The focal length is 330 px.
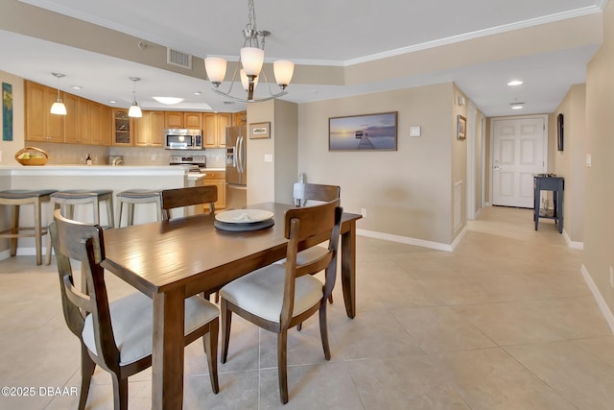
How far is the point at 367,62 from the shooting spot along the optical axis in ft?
13.0

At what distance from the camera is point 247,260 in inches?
55.4

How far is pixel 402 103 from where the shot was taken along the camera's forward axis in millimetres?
4336

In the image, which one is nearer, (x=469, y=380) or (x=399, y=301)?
(x=469, y=380)

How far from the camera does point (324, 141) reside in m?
5.17

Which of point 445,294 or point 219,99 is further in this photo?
point 219,99

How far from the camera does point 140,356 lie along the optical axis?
123cm

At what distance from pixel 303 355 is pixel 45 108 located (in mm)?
5147

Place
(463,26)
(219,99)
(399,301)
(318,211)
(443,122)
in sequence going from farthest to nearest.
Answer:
(219,99) > (443,122) > (463,26) > (399,301) > (318,211)

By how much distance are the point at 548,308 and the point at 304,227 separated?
2.22 m

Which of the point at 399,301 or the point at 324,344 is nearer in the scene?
the point at 324,344

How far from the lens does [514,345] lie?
6.54 feet

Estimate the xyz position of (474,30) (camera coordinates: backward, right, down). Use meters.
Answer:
(-3.15, 1.62, -1.69)

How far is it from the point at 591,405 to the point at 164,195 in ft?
8.44

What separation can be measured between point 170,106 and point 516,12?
232 inches

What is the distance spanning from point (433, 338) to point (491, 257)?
2170mm

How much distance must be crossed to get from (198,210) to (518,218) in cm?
578

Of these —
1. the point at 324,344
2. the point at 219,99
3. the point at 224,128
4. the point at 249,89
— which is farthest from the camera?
the point at 224,128

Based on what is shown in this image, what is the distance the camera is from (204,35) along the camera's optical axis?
3.30 meters

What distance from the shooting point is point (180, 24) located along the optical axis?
3059 millimetres

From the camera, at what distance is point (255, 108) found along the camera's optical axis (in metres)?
5.18

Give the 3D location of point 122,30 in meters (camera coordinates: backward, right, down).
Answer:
(-3.17, -1.79, -1.70)

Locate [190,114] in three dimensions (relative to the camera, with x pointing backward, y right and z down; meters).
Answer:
(-6.73, -2.41, -1.86)
